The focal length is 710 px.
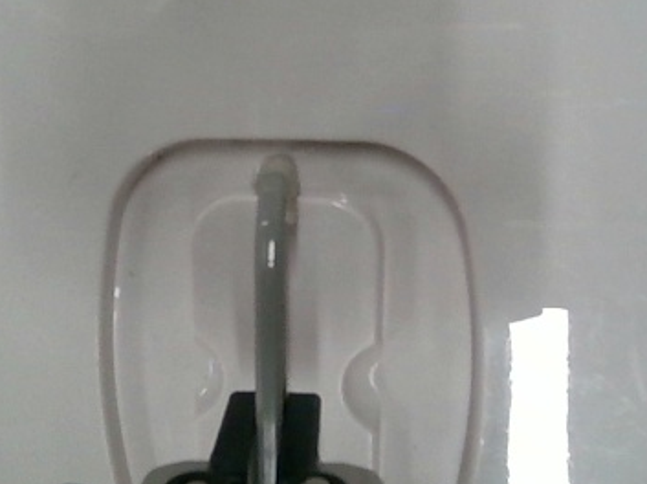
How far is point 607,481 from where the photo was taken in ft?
0.573

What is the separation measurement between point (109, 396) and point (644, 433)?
0.438 feet

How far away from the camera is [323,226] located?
0.170 metres

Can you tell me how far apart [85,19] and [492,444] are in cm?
14.2

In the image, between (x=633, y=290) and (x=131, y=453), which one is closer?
(x=633, y=290)

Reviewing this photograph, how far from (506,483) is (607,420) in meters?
0.029

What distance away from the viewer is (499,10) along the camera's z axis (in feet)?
0.499

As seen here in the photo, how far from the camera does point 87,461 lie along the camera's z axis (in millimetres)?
197

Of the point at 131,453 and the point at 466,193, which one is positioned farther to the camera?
the point at 131,453

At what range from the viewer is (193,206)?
0.175 metres

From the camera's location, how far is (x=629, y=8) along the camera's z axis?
0.487 ft

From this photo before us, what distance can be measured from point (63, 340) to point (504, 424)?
0.114 metres

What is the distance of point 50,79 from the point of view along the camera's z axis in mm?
169

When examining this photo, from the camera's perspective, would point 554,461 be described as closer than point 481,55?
No

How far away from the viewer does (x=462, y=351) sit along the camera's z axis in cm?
17.2

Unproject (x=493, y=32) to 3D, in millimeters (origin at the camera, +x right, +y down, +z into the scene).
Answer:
(37, -46, 153)

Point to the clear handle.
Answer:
(272, 275)

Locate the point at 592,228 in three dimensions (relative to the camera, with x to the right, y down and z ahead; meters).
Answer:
(0.061, -0.003, 0.161)
